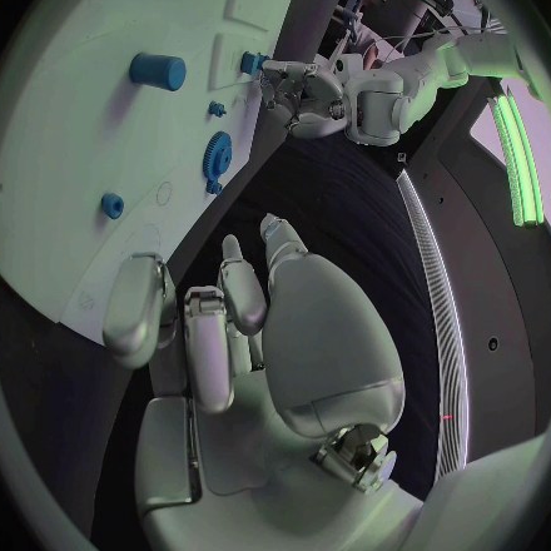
Question: Along the camera's viewing axis, how much farther is the spot at pixel (222, 109) than the spot at pixel (160, 143)? Answer in a sentence.
Answer: Subtracting the depth of the spot at pixel (160, 143) from that of the spot at pixel (222, 109) gives 3.9 cm.

Question: Along the camera's viewing axis, how much farther is the spot at pixel (205, 221) than the spot at pixel (184, 107)? Answer in a sentence.
Answer: Subtracting the depth of the spot at pixel (184, 107) from that of the spot at pixel (205, 221) gives 19.1 cm.

Question: Along the camera's viewing axis, how much farther is the spot at pixel (208, 157) than the spot at pixel (183, 124)? Answer in a sentence.
Answer: Subtracting the depth of the spot at pixel (183, 124) from that of the spot at pixel (208, 157) gives 6.4 cm.

Question: Let me know the depth of the spot at pixel (184, 180). Answer in a sentence.
Answer: The spot at pixel (184, 180) has a depth from the camera of 18.1 cm.

Question: Please determine how far apart the spot at pixel (184, 107) and the spot at pixel (205, 221) are. Answer in a sentence.
Answer: A straight line from the spot at pixel (184, 107) to the spot at pixel (205, 221) would be 20.3 cm long.

